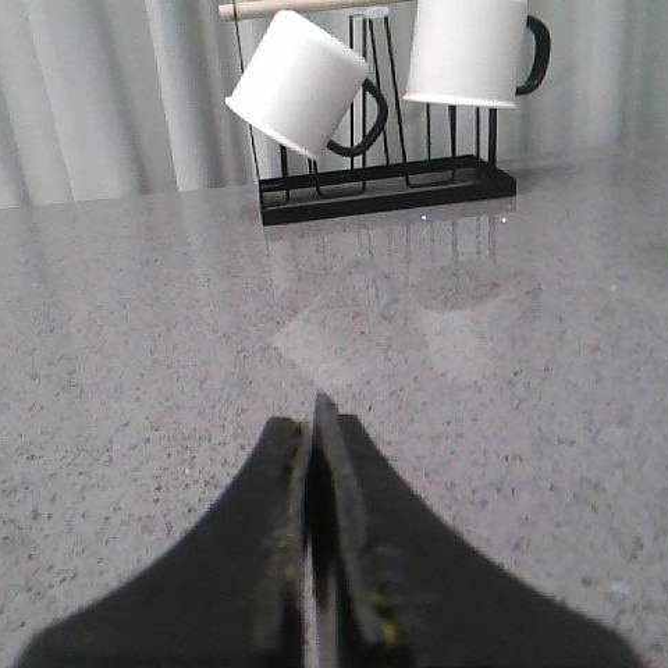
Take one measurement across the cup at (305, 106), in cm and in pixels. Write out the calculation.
True size ≈ 8.8 cm
Opposite edges: (281, 143), (346, 46)
Size in pixels = √((346 - 281)² + (143 - 46)²) = 117 px
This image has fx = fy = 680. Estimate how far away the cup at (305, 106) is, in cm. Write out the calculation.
Distance from the camera = focal length · true size / size in pixels = 680 · 8.8 / 117 = 51.1 cm
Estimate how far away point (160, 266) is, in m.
0.53
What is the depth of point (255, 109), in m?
0.54
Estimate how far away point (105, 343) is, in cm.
40.2
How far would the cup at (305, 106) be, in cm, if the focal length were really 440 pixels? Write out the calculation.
Distance from the camera = focal length · true size / size in pixels = 440 · 8.8 / 117 = 33.1 cm
